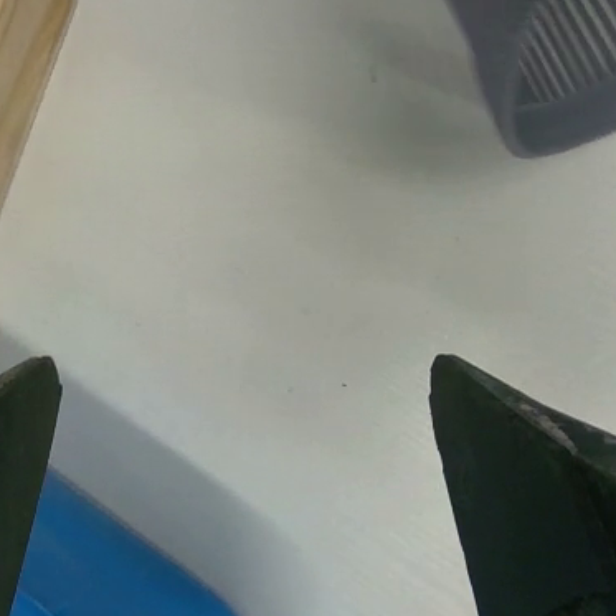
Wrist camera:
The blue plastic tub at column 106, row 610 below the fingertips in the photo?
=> Yes.
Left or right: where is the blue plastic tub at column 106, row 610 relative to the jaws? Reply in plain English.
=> It's left for the blue plastic tub.
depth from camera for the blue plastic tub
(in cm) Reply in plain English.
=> It's 31 centimeters away.
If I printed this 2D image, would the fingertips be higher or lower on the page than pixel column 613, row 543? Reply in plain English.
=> The fingertips are higher in the 2D image.
